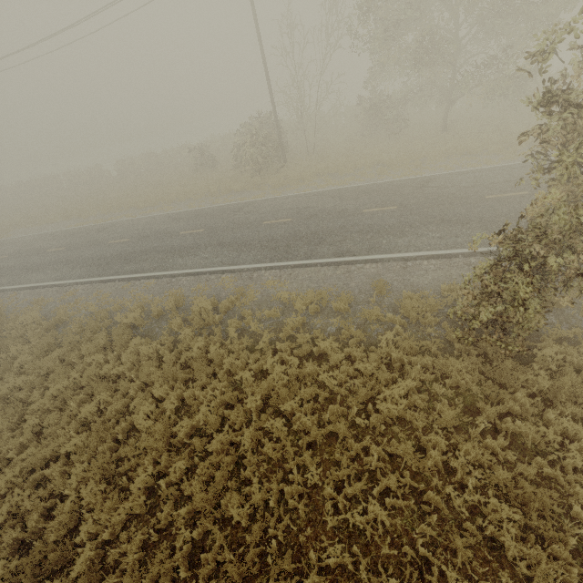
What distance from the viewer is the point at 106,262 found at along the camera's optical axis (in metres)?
15.6

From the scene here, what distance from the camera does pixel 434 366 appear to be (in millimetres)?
7430

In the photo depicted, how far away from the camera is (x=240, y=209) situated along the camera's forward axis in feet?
56.9

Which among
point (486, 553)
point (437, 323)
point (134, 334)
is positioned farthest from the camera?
point (134, 334)

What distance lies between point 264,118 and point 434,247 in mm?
18147

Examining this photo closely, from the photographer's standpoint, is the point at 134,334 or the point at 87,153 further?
the point at 87,153

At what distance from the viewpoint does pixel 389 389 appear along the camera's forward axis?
23.1 ft

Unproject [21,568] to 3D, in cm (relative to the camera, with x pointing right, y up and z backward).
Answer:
(-536, -550, -579)

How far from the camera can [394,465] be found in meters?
5.96

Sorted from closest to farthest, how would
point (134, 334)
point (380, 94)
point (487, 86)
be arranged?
point (134, 334)
point (487, 86)
point (380, 94)

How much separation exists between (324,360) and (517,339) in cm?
469

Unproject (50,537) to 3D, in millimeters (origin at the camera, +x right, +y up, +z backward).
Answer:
(-4995, -5108, -6043)

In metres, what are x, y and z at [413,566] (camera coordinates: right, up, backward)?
(2.01, -4.53, -4.81)

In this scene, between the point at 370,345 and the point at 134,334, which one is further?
the point at 134,334

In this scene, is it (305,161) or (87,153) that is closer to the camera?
(305,161)

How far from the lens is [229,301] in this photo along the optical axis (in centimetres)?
1068

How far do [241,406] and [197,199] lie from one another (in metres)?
17.4

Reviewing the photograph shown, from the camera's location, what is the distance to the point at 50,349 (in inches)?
438

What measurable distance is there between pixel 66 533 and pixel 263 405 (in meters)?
4.87

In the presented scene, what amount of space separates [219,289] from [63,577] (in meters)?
8.48

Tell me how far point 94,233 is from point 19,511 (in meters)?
17.2
